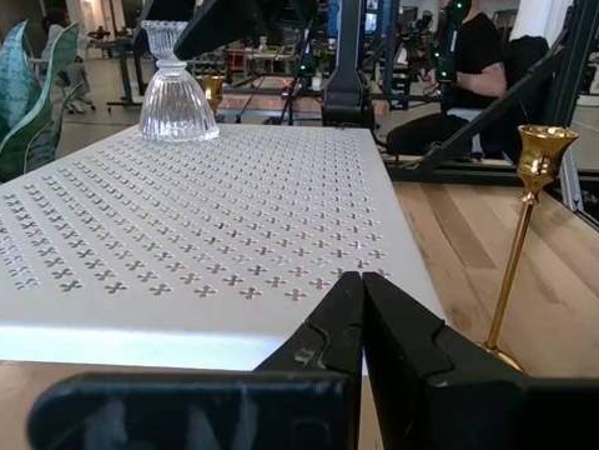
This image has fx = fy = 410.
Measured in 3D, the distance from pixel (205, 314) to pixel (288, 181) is 0.14 meters.
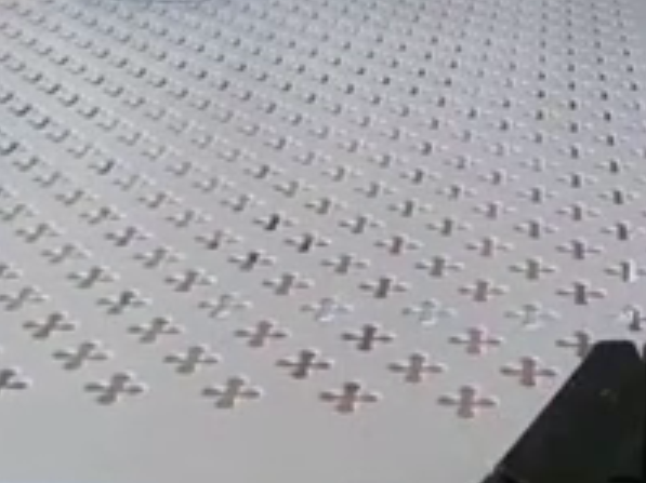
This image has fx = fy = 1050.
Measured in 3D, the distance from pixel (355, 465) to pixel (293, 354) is 0.03 meters.
